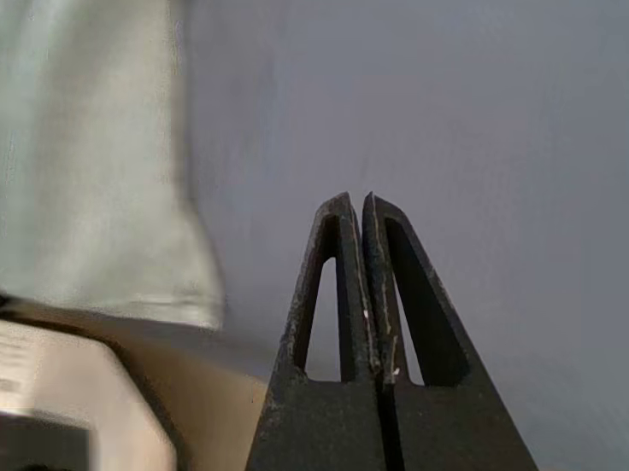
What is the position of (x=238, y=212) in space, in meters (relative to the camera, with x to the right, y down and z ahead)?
(-0.047, -0.015, 0.337)

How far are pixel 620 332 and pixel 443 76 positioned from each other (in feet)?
0.621

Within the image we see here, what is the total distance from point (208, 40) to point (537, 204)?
235 millimetres

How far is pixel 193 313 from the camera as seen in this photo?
13.34 inches

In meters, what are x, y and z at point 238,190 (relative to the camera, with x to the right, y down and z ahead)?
(-0.047, -0.028, 0.339)

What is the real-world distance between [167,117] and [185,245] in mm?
82

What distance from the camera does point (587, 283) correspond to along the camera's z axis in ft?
1.080

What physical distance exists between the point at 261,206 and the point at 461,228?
0.402 ft

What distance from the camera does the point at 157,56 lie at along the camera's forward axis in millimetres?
347

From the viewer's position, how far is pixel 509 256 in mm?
332

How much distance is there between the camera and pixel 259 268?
332mm

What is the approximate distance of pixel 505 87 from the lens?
1.148ft

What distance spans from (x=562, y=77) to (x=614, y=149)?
0.057m

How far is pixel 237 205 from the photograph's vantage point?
338 millimetres

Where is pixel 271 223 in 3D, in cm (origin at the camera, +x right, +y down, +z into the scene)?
(-2.7, -0.8, 33.6)

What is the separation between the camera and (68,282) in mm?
340

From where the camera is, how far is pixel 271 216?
337 mm

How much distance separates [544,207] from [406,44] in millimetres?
137
